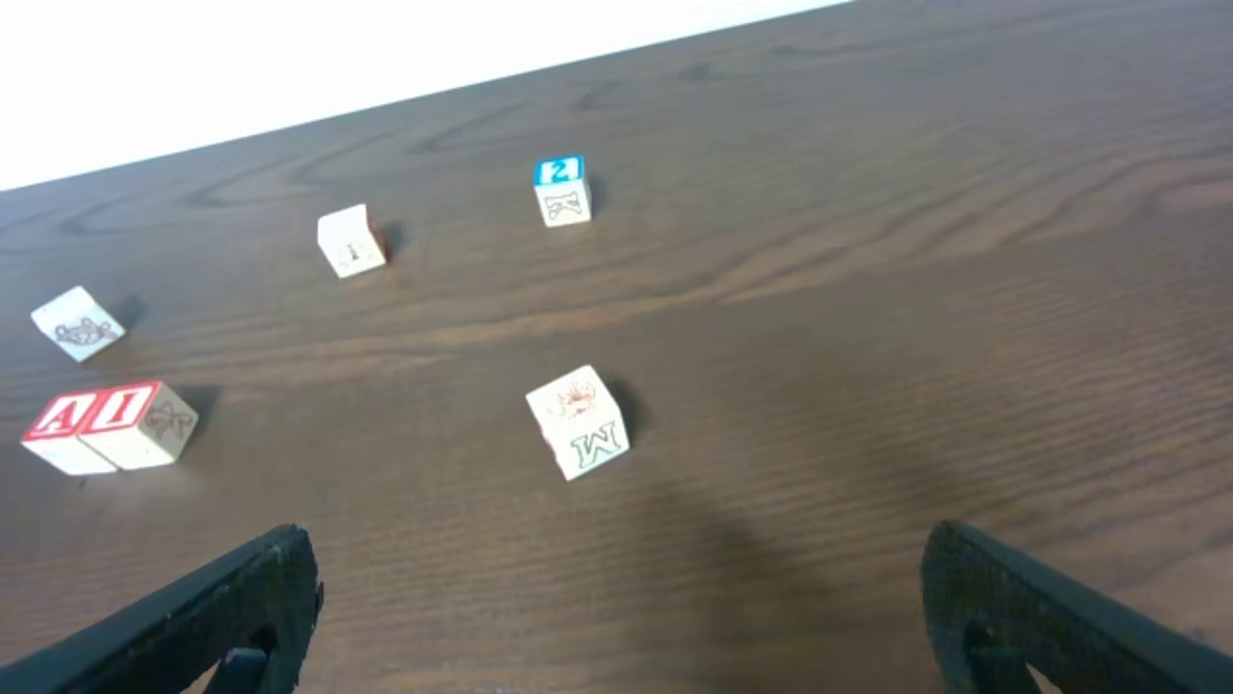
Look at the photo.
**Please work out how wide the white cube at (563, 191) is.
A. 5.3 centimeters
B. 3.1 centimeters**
B

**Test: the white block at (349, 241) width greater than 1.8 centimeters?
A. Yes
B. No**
A

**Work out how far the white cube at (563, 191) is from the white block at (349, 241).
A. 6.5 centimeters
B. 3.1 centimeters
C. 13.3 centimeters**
C

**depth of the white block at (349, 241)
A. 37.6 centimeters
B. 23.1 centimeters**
A

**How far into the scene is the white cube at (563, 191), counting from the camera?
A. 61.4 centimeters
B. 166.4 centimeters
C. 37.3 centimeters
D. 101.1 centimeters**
C

